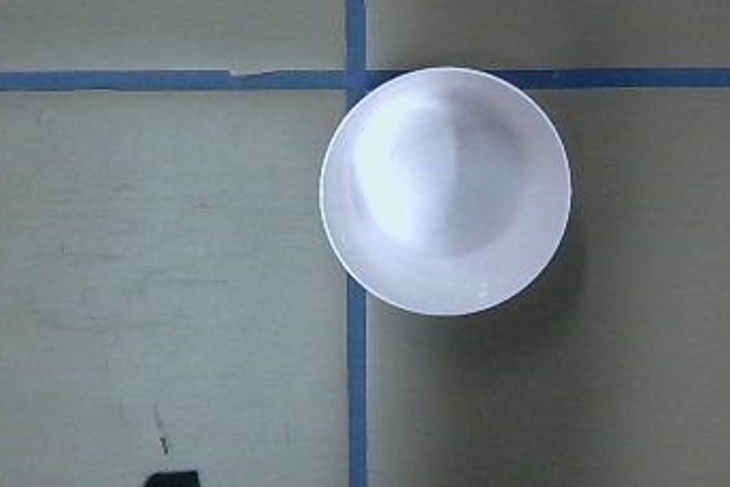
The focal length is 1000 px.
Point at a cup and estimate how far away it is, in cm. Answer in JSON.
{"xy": [445, 173], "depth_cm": 51.1}
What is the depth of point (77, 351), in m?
0.526
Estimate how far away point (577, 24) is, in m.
0.505
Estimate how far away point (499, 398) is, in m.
0.536
